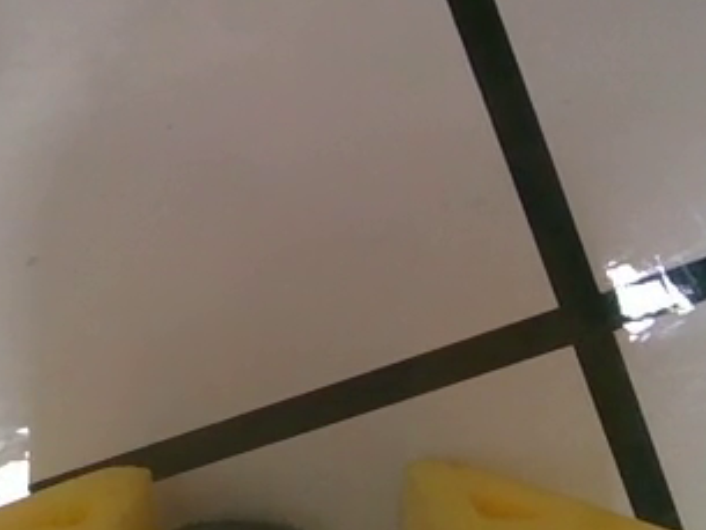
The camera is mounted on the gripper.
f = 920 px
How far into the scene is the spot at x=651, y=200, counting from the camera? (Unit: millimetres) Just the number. 86
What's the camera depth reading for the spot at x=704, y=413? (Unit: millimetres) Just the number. 93
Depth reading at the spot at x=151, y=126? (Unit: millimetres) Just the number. 84
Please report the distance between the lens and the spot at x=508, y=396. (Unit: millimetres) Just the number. 92
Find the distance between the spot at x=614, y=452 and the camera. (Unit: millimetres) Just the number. 94
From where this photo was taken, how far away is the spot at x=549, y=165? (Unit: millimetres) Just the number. 85
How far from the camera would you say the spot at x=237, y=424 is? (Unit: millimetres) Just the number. 93
